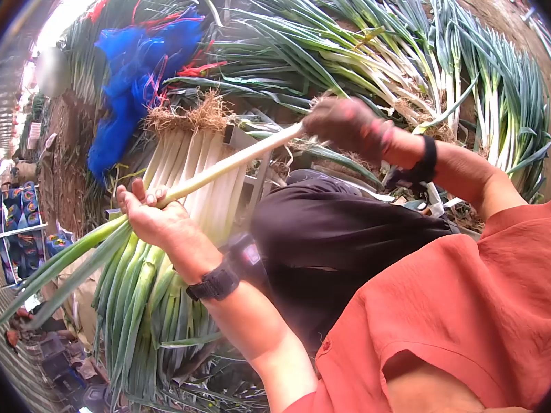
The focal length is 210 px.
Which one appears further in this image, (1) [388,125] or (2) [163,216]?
(1) [388,125]

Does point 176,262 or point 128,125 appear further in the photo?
point 128,125

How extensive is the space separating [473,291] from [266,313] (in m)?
0.24

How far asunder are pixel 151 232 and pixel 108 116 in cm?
111.4

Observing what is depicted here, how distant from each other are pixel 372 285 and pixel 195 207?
0.34 meters

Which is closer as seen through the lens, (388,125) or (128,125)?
(388,125)

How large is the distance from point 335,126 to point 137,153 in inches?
38.94

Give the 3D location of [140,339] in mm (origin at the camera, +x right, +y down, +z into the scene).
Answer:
(-303, 293, 326)

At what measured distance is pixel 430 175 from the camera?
235 millimetres

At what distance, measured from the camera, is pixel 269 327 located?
0.778 ft

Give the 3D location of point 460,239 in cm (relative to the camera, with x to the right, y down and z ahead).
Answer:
(20.1, 3.5, 16.1)

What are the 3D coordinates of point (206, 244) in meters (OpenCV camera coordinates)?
(-0.084, 0.046, 0.245)

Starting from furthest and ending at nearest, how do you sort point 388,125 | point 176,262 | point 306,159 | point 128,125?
1. point 128,125
2. point 306,159
3. point 388,125
4. point 176,262

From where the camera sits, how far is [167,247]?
0.706 feet

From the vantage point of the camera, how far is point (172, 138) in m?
0.45

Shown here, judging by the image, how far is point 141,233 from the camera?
0.707ft

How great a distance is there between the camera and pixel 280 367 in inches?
8.02

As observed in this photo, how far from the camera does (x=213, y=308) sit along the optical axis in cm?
22.9

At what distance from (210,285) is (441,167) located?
1.090 feet

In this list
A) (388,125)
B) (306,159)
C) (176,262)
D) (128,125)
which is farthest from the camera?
(128,125)

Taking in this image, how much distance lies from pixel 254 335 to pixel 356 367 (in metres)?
0.13

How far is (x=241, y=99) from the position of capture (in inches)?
28.42

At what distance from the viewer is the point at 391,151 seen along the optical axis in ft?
0.80
